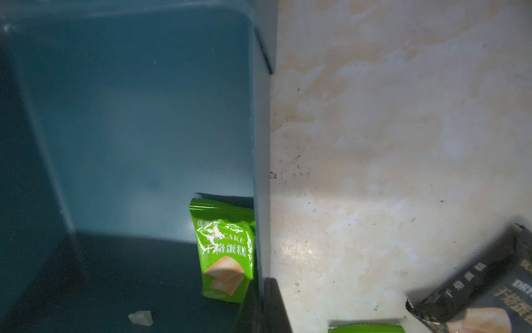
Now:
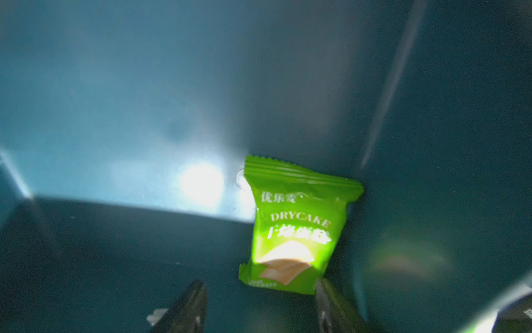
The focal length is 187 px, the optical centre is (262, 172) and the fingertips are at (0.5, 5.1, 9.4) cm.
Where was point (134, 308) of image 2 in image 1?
[124, 311]
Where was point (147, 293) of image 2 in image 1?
[135, 303]
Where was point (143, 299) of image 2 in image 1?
[131, 306]
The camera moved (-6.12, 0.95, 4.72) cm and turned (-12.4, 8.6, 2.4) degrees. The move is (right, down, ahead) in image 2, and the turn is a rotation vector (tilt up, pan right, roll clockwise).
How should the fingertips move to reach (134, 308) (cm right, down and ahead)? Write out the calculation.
Match in image 1: (124, 311)
Lens distortion: small, but non-square pixels can throw off triangulation
Estimated depth ~ 11.1 cm
Right of the camera ~ -7.7 cm
Down from the camera ~ 7.6 cm
From the fingertips = (right, down, depth) - fingertips = (-7.7, 7.6, 11.1) - (0.5, 5.1, 9.4) = (-8.2, 2.5, 1.7) cm
Between the fingers? no
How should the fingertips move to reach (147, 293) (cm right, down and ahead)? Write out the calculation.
Match in image 1: (135, 303)
Lens distortion: small, but non-square pixels can throw off triangulation
Estimated depth ~ 11.9 cm
Right of the camera ~ -7.4 cm
Down from the camera ~ 7.2 cm
From the fingertips = (right, down, depth) - fingertips = (-7.4, 7.2, 11.9) - (0.5, 5.1, 9.4) = (-7.9, 2.1, 2.5) cm
Between the fingers? no
